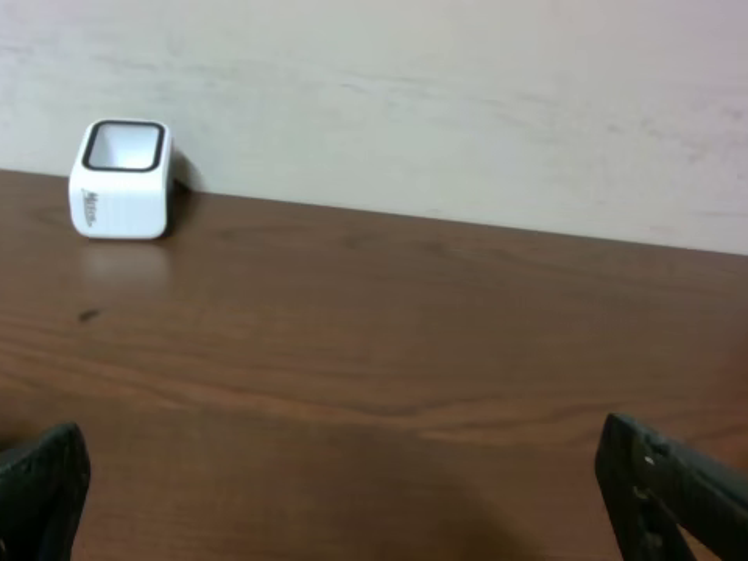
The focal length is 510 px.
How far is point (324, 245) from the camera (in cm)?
52.5
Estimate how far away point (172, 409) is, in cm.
31.6
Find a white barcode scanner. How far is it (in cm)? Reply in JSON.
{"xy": [117, 181], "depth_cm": 46.7}
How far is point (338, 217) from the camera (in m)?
0.586
